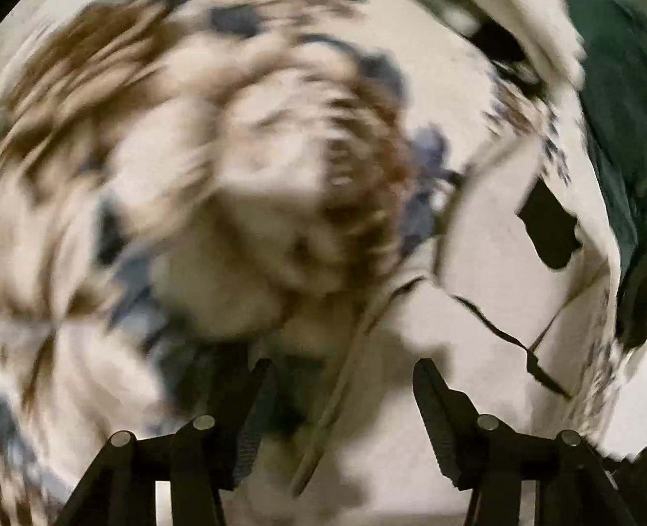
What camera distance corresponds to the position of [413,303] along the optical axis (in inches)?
6.95

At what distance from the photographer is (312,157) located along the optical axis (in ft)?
0.541

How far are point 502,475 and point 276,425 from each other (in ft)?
0.415

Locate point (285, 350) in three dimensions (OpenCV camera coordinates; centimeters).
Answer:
(-2.1, 4.6, 15.3)

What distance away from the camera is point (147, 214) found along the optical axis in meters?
0.127

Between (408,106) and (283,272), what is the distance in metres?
0.156

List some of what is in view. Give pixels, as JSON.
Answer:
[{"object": "white cloth", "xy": [511, 7]}, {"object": "cord", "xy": [336, 393]}]

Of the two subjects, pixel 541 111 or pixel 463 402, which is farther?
pixel 541 111

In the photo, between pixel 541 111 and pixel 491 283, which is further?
pixel 541 111

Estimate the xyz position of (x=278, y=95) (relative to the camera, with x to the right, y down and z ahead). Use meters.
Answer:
(-0.028, -0.099, 0.156)

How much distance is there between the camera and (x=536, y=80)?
0.769 feet

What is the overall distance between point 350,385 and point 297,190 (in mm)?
114

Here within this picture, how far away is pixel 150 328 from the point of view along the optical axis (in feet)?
0.408

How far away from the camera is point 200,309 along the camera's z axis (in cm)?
13.6

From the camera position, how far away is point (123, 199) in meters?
0.122

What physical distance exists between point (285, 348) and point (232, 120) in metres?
0.127

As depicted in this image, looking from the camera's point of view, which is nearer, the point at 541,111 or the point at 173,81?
the point at 173,81

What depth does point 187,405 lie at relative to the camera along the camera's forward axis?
12.6 cm
